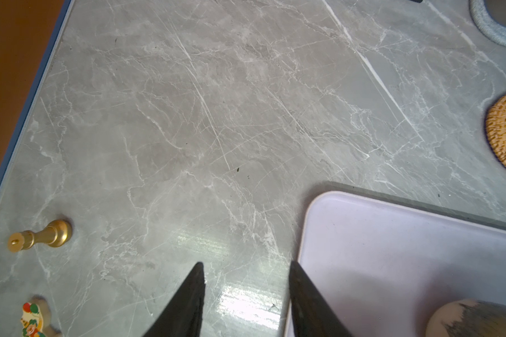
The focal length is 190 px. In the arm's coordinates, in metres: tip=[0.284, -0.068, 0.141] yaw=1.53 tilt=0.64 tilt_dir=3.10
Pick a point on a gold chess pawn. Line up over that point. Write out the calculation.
Gold chess pawn: pixel (42, 236)
Where the gripper would land: (248, 231)
Gap right in the image: about -0.222 m
Gap up in the image: about -0.002 m
Image right, in the arm's axes = (cos(yaw), sin(yaw)) = (cos(1.53), sin(1.53)) = (0.041, 0.999)
Image up, in the arm's axes = (-sin(yaw), cos(yaw)) = (-0.999, 0.041)
Move = gap right * image right + gap up * image up = -0.222 * (0.041, 0.999) + (-0.002) * (-0.999, 0.041) = (-0.007, -0.222) m
Goal = tip + move = (0.284, -0.068) + (-0.007, -0.222) = (0.277, -0.290) m
Length of the move = sqrt((-0.007)^2 + (-0.222)^2) = 0.222 m
Lined up to begin with (within 0.02 m)? 0.222 >= 0.02, so no
